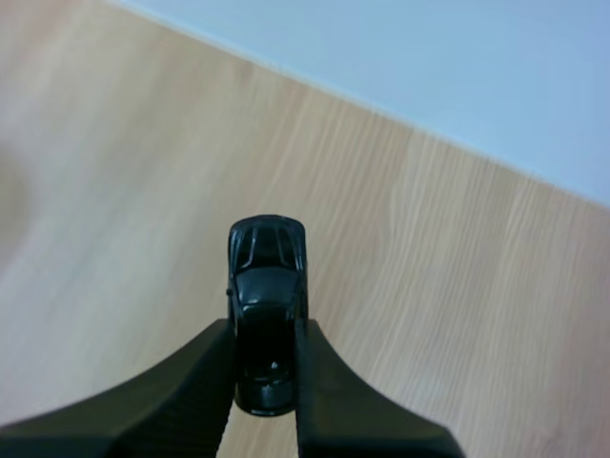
How far away from the viewer does the small black car at [267, 277] sit, in cm?
Answer: 11.3cm
How far away from the viewer does point [99, 275] sit, in cm?
Answer: 22.2cm
How far away from the viewer does point [33, 243] sit, in cm?
Answer: 22.3cm
How far away from the viewer does point [269, 83] sit, in cm?
Answer: 26.9cm
